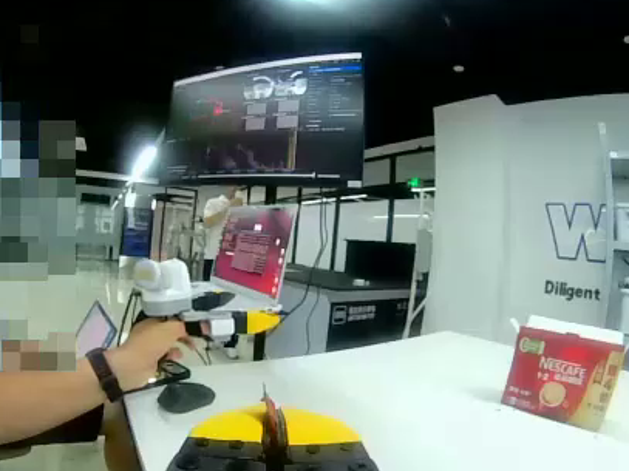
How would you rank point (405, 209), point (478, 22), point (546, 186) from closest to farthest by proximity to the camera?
1. point (478, 22)
2. point (546, 186)
3. point (405, 209)

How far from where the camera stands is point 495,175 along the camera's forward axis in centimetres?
253.3

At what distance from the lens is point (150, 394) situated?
457 mm

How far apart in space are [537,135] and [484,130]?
0.518m

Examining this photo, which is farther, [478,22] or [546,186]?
[546,186]

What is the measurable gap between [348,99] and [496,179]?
2.360 metres

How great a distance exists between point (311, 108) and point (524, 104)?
107.83 inches

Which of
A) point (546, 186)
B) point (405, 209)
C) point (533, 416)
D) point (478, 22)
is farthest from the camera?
point (405, 209)

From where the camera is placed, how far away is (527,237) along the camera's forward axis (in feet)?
7.812

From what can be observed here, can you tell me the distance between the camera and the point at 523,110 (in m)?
2.418

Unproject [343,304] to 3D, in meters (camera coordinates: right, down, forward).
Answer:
(0.227, 0.524, 2.432)

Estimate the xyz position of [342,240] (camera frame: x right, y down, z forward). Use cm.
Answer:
(41.2, 6.9, 482.4)

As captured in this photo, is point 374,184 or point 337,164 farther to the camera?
point 374,184

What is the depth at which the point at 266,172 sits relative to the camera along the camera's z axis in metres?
0.794

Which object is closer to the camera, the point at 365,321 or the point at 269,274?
the point at 269,274

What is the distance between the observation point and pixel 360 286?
2601mm

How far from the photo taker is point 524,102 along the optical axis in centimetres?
240.6

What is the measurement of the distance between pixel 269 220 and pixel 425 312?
8.323 ft

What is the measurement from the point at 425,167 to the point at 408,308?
1935mm

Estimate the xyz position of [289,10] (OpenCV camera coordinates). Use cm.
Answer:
(-12.3, -163.1, 194.1)

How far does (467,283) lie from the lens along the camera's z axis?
2.669 m

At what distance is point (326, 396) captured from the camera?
0.574 m

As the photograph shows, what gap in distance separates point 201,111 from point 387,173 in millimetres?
3685
